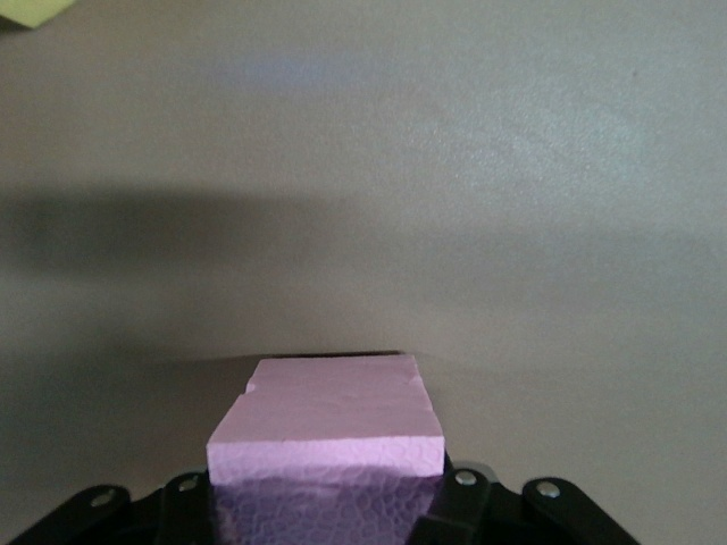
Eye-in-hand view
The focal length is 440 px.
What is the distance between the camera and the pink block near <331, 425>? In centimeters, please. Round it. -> 12
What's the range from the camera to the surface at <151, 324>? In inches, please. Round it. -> 7
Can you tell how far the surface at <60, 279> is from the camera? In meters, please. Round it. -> 0.16
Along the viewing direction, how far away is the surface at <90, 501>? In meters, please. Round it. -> 0.10
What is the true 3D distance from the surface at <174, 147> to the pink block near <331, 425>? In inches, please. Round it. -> 4
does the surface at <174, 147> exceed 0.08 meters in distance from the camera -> yes
